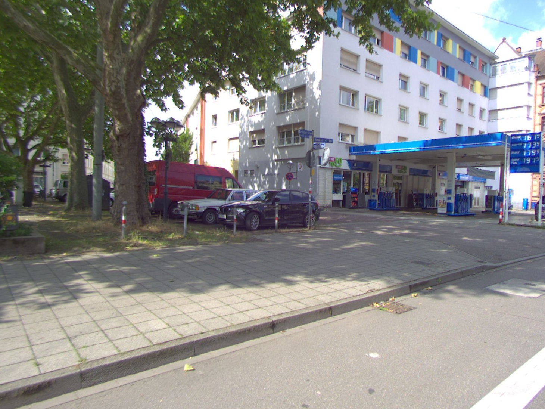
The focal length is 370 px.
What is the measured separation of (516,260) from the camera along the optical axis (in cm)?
919

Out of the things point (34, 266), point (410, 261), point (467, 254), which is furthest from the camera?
point (467, 254)

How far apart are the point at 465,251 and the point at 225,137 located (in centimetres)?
3182

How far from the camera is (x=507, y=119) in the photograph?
4509 cm

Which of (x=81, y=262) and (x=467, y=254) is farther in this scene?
(x=467, y=254)

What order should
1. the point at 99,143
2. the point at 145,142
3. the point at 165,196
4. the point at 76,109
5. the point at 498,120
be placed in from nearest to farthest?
the point at 145,142 → the point at 99,143 → the point at 165,196 → the point at 76,109 → the point at 498,120

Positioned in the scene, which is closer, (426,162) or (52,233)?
(52,233)

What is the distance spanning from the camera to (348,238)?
11045 mm

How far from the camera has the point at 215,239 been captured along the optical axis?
32.3 feet

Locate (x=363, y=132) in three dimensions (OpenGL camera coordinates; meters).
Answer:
(7.48, 5.68, -30.23)

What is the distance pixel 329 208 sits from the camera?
27.1 m

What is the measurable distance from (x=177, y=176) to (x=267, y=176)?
15926 millimetres

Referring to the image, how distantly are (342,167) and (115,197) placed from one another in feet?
67.8

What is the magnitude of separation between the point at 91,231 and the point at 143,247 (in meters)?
2.98

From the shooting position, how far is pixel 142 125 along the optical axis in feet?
36.9

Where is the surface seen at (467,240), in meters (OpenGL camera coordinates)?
(6.21, -1.11, -11.62)

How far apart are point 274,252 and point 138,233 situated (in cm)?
391

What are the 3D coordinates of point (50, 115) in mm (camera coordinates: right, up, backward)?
(-18648, 7152, -31498)

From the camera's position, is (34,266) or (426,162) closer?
(34,266)

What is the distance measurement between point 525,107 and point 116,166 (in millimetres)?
49055

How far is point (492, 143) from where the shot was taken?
831 inches

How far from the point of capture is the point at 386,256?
858 cm

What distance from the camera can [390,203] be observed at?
31.6m
